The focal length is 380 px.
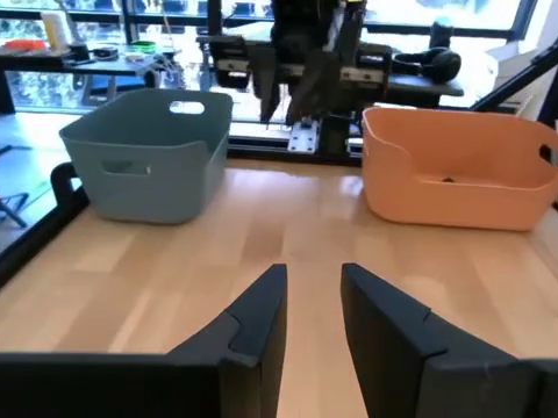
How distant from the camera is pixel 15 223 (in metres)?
2.05

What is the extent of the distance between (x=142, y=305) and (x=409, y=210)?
356mm

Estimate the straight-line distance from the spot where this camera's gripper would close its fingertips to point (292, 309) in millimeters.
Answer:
286

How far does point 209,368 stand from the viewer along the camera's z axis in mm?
35

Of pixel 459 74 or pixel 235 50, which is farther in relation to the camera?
pixel 459 74

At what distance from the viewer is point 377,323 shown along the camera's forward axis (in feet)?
0.25

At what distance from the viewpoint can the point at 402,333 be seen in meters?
0.07

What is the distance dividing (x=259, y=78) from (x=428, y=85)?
808 mm

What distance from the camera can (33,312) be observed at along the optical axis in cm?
36.3

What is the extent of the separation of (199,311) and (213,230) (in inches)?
5.79

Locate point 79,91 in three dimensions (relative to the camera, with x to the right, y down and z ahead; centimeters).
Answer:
(-162.2, -95.9, 304.6)

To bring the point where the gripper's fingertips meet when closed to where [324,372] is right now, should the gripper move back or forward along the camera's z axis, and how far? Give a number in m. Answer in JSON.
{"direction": "forward", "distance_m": 0.211}

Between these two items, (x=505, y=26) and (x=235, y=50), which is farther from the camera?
(x=505, y=26)

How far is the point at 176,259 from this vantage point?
0.45 meters

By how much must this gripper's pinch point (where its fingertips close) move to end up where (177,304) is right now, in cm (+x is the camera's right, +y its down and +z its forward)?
(-11.4, 7.8, 27.3)

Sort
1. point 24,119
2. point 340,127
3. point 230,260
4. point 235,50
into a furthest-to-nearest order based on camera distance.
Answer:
1. point 24,119
2. point 340,127
3. point 230,260
4. point 235,50

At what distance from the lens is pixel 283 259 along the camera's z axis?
1.486 feet

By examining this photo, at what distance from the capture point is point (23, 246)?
0.43 metres

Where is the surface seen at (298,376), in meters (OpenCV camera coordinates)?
(0.016, 0.142, 0.316)

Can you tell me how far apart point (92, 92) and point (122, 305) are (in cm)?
285.6

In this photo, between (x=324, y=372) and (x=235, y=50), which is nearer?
(x=324, y=372)

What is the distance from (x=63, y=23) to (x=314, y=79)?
2.09 metres

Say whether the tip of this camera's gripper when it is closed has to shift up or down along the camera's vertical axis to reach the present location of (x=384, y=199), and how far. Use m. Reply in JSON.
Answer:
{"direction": "up", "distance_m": 0.034}

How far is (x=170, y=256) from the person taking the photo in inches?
17.74

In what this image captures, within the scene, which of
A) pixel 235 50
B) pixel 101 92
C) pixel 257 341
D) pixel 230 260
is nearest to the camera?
pixel 257 341

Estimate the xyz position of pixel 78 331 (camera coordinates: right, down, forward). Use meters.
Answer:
(-0.187, 0.114, 0.346)
